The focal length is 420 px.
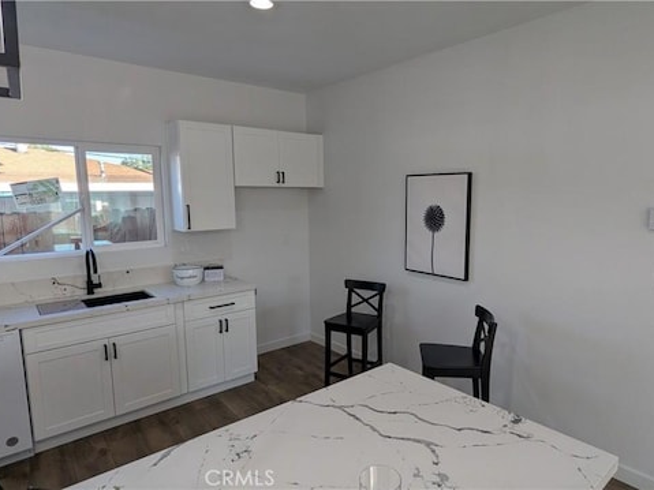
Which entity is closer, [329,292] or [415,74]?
[415,74]

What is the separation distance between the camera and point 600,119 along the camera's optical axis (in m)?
2.18

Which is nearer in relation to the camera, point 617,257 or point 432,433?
point 432,433

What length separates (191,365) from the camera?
3332 millimetres

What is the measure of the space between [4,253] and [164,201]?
3.70ft

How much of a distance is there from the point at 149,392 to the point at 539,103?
3.28m

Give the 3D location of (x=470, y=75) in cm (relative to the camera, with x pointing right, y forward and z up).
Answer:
(99, 281, 116)

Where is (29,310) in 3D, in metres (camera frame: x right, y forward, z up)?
(-1.95, 2.89, -0.43)

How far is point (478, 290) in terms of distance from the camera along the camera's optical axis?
2.88m

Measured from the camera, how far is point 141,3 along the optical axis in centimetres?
232

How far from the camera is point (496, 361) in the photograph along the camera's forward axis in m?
2.81

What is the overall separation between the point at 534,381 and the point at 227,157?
2.90m

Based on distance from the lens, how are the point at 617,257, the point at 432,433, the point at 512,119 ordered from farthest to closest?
the point at 512,119 > the point at 617,257 > the point at 432,433

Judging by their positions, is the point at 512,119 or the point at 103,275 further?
the point at 103,275

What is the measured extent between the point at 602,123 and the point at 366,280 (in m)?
2.24

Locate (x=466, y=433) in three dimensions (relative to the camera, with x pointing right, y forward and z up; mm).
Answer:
(459, 1345, -618)

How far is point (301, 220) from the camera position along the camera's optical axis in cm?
451

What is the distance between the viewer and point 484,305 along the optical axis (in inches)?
112

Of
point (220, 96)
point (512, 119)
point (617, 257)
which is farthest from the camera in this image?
point (220, 96)

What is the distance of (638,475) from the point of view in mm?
2169

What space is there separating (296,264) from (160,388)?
1.83m

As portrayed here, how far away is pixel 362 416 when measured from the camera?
1474mm

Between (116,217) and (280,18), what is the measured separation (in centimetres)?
208
